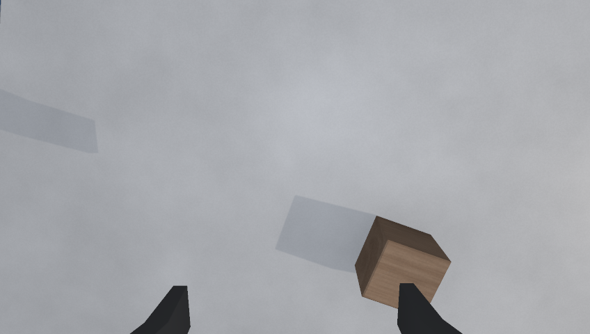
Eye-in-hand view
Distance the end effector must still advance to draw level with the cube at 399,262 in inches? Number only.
2.3
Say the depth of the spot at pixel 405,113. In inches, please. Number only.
7.6
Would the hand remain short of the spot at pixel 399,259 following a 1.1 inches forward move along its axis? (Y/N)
Y
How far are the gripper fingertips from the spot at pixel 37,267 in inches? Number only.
7.5
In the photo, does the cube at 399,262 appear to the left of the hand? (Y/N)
N
